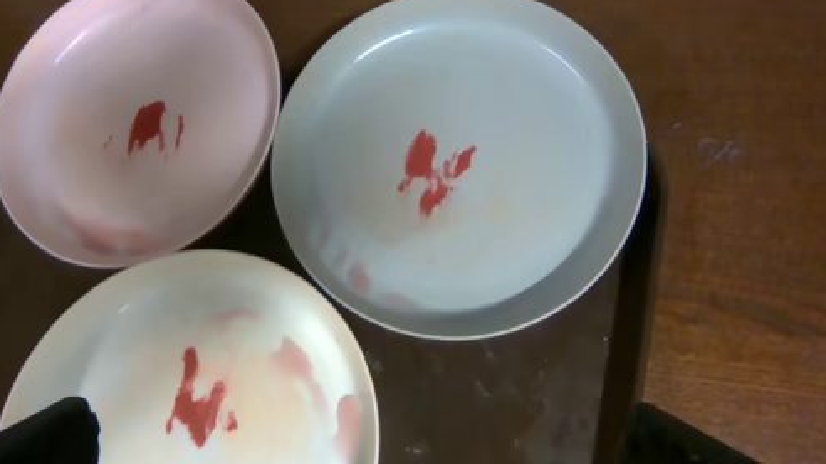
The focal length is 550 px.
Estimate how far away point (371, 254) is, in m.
0.289
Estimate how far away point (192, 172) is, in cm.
32.0
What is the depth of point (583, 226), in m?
0.270
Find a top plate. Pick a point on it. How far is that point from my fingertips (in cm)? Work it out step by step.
Where the fingertips would meet: at (353, 428), depth ≈ 9.5 cm
Top plate: at (462, 145), depth ≈ 29.3 cm
Forward = object depth - fingertip depth = 29.3 - 9.5 = 19.8 cm
Right of the fingertips ≈ 5.8 cm
Down from the fingertips ≈ -7.9 cm
Distance = √(forward² + right² + down²) = √(19.8² + 5.8² + (-7.9)²) = 22.1 cm
